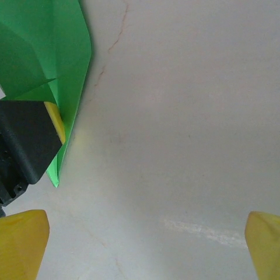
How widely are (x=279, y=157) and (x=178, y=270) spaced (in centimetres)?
10.4

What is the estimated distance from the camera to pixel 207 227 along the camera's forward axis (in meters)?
0.14

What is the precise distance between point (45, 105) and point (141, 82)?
0.07m

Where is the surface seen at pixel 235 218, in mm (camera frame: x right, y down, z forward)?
(54, 45, 129)

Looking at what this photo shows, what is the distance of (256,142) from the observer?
0.381 feet

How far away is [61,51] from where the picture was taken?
188mm

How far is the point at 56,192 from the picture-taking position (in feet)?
0.76

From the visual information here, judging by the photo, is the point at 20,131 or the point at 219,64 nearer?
the point at 219,64

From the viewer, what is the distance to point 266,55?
0.11 meters

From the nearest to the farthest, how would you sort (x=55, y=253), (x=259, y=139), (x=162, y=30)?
(x=259, y=139) → (x=162, y=30) → (x=55, y=253)

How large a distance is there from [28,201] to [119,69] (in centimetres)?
20.1

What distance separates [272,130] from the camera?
0.11 m

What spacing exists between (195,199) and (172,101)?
6.2 cm

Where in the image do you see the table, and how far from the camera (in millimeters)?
(203, 117), 130 millimeters

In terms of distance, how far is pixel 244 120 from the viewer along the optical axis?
0.12 m

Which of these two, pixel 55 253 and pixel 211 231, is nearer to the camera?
pixel 211 231

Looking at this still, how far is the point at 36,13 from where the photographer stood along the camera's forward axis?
192mm

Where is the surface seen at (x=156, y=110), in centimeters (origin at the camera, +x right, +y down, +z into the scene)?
(1.1, -1.9, 14.7)
